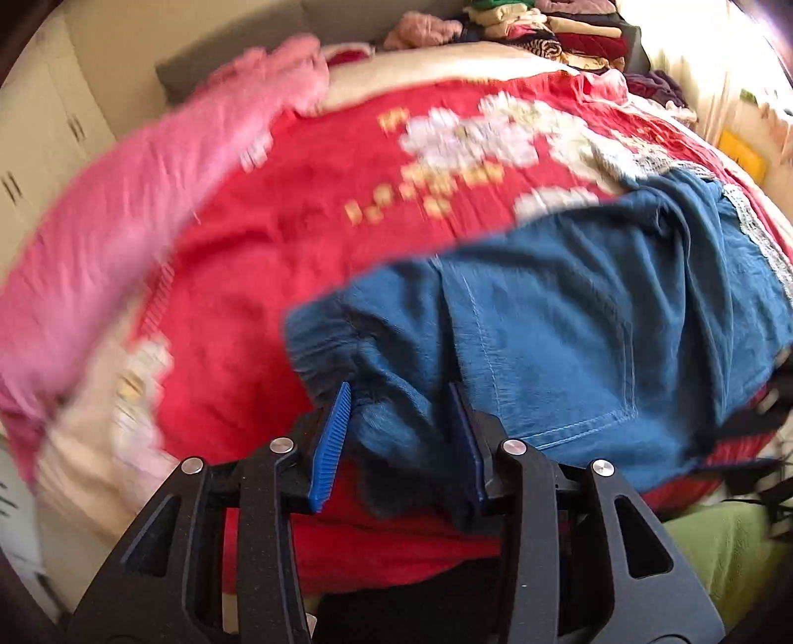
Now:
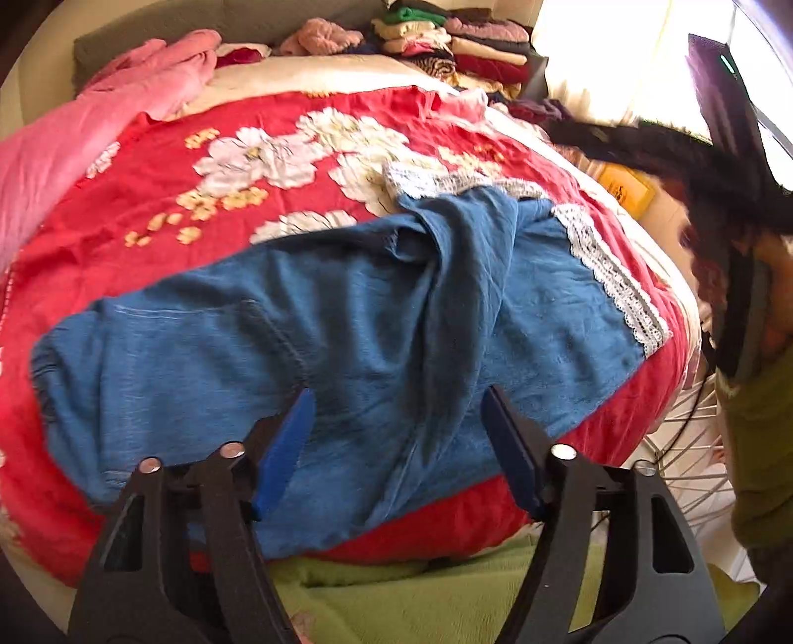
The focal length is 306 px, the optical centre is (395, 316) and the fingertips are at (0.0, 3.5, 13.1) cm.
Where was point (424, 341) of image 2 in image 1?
[694, 305]
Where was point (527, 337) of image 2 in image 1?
[739, 301]
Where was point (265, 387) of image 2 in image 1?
[598, 345]
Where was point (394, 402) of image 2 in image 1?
[681, 360]
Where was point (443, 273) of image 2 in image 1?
[689, 245]
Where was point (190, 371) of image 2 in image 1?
[534, 331]
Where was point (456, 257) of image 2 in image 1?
[692, 231]
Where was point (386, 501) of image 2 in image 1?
[698, 445]
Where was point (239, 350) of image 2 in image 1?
[569, 311]
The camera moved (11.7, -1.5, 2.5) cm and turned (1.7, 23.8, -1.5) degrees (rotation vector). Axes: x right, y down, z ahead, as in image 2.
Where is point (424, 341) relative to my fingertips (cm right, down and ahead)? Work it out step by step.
In image 1: (694, 305)
Lens distortion: too large to triangulate
Depth by eye ~ 18.3 cm
Right of the camera = (x - centre x) * depth / focal length = (424 - 395) * 18.3 / 306 = 1.7 cm
Down from the camera = (y - centre y) * depth / focal length = (341 - 316) * 18.3 / 306 = 1.5 cm
From the fingertips = (right, down, depth) - fingertips = (1.7, 1.5, 18.3) - (0.0, 3.5, 13.1) = (1.7, -2.0, 5.2) cm
Between the fingers? no
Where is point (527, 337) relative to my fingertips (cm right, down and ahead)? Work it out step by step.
In image 1: (739, 301)
Lens distortion: too large to triangulate
Depth by eye ~ 20.5 cm
Right of the camera ~ 9.5 cm
Down from the camera ~ 1.5 cm
From the fingertips = (right, down, depth) - fingertips = (9.5, 1.5, 20.5) - (0.0, 3.5, 13.1) = (9.5, -2.0, 7.4) cm
Between the fingers? no
